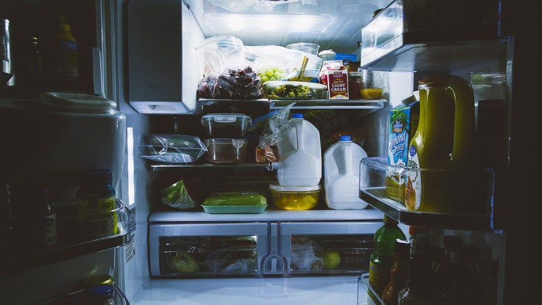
Query: Estimate how far from the lens the condiment bottle at pixel <383, 253> is. Tell me briefly.
Result: Approximately 3.1 ft.
Query: Determine the length of the plastic produce bag at pixel <279, 61>. Tell me briefly.
Result: close to 1.0 ft
Query: How far from the condiment bottle at pixel <383, 253> is the plastic produce bag at pixel <279, 61>? Tell me briefly.
Result: It comes to 2.8 ft.
Query: Camera-to-plastic produce bag at pixel <279, 61> range? Tell me briefly.
Result: The depth is 4.9 ft.
